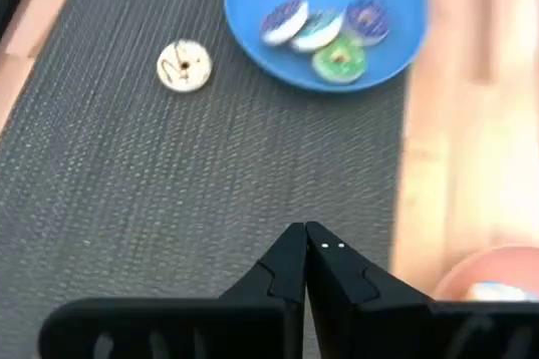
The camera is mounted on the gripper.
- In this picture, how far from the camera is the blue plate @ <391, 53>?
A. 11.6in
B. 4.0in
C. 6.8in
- A. 11.6in
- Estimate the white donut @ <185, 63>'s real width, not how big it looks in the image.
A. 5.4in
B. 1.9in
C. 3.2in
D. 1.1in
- B. 1.9in
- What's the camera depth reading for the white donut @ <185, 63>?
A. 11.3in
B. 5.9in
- A. 11.3in
